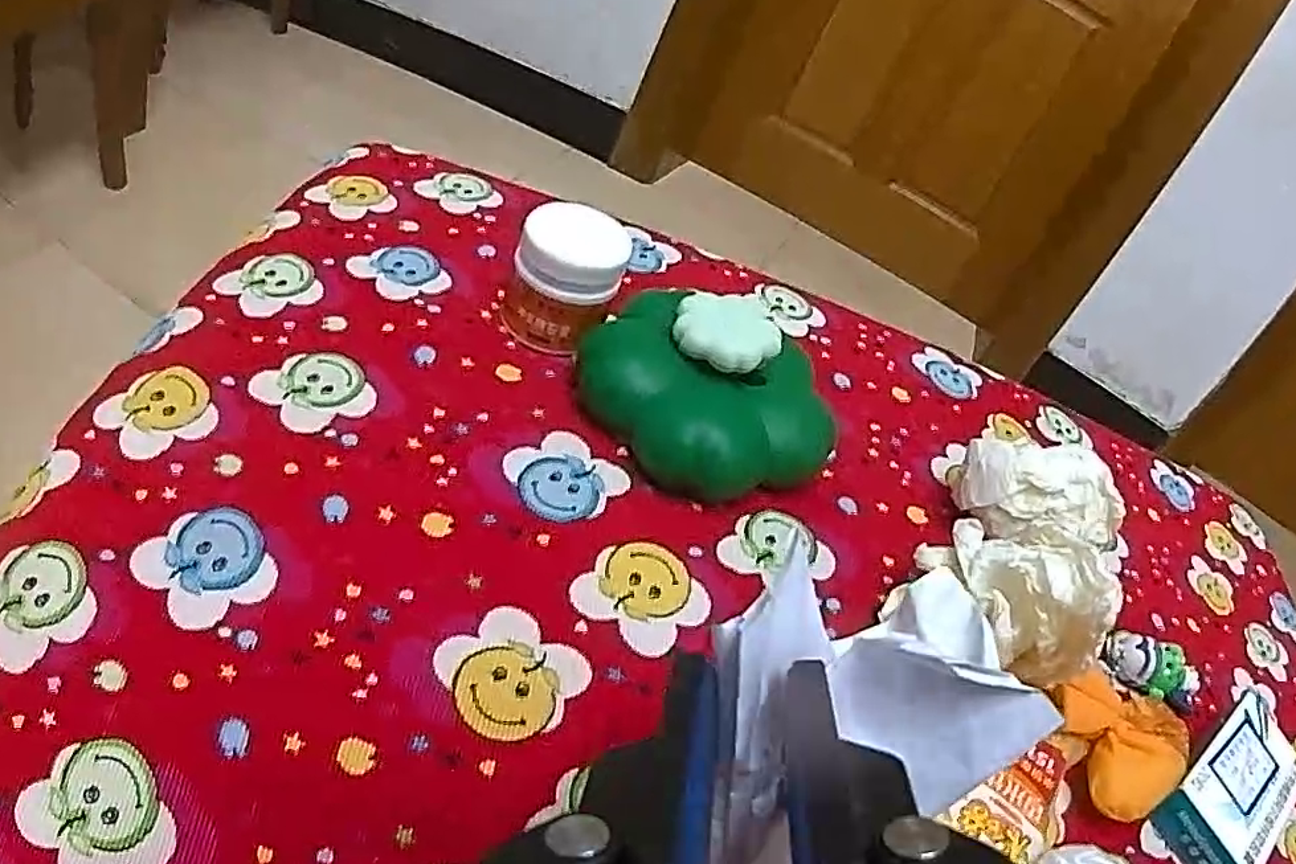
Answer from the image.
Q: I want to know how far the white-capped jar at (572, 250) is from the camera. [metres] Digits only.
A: 0.27
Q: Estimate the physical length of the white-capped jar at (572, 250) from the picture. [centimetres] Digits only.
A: 5
